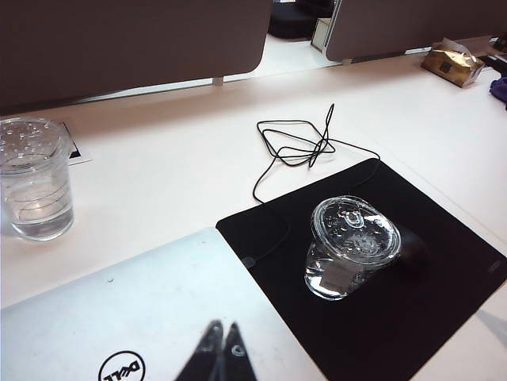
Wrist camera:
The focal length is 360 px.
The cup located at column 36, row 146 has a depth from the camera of 37 centimeters.
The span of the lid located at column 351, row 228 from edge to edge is 9 centimeters.
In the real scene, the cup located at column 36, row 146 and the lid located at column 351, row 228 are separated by 34 centimeters, point to point.
